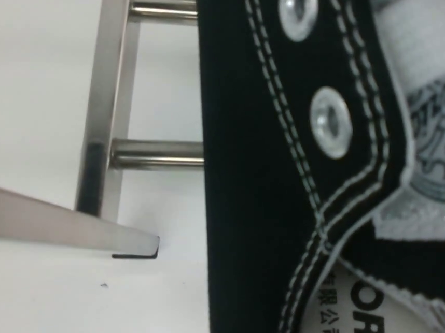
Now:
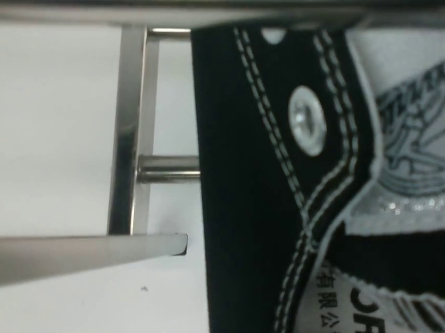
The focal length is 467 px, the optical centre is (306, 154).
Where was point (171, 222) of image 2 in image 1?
[147, 217]
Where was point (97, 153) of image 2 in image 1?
[66, 138]
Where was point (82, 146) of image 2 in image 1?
[50, 130]
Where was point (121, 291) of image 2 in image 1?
[80, 289]
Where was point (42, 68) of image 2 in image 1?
[14, 45]
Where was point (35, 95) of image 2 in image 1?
[3, 72]
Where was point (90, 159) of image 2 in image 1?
[58, 144]
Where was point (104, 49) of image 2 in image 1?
[83, 31]
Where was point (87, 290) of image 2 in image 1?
[43, 286]
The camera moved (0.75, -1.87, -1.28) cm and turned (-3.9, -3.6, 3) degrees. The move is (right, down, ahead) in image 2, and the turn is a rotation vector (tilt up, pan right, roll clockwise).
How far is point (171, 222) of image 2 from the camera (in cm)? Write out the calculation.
Same point in image 1: (147, 217)
Lens distortion: small
Without the rotation = (147, 217) rotated by (3.9, 3.6, -3) degrees = (183, 191)
Disparity in y = 191 - 222 = -31 px
Pixels from centre = 191 - 154 = 37 px
Depth = (focal length × move down - pixels from centre × move ahead) / disparity = (467 × (-1.87) - 37 × (-1.28)) / (-31) = (-873.29 - (-47.36)) / (-31) = -825.93 / (-31) = 26.6 cm
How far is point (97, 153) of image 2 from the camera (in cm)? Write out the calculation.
Same point in image 1: (66, 138)
Lens distortion: small
Without the rotation = (66, 138) rotated by (3.9, 3.6, -3) degrees = (100, 119)
Disparity in y = 119 - 153 = -34 px
Pixels from centre = 119 - 154 = -35 px
Depth = (focal length × move down - pixels from centre × move ahead) / disparity = (467 × (-1.87) - (-35) × (-1.28)) / (-34) = (-873.29 - 44.8) / (-34) = -918.09 / (-34) = 27.0 cm
